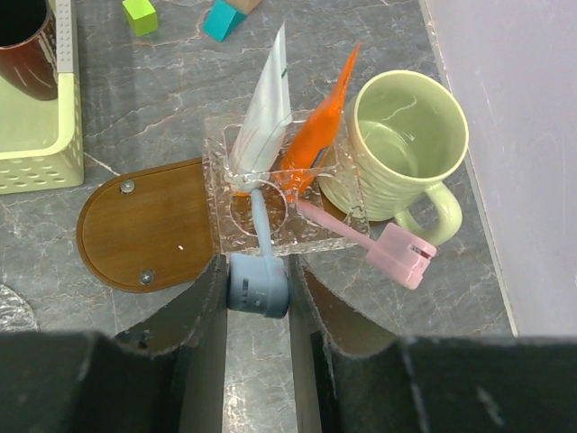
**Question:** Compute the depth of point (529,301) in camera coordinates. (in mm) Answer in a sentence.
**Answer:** Seen from the camera, point (529,301) lies at a depth of 424mm.

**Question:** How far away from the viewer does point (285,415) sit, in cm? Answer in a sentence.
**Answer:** From the viewpoint of this photo, point (285,415) is 31.8cm away.

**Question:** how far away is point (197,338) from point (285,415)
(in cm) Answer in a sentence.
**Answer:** Point (285,415) and point (197,338) sit about 28.5cm from each other.

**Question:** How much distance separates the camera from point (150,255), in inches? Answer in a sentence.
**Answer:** Measured from the camera, point (150,255) is 12.0in away.

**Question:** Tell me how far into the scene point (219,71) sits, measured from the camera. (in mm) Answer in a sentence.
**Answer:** Point (219,71) is at a depth of 398mm.

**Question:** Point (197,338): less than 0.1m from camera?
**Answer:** Yes.

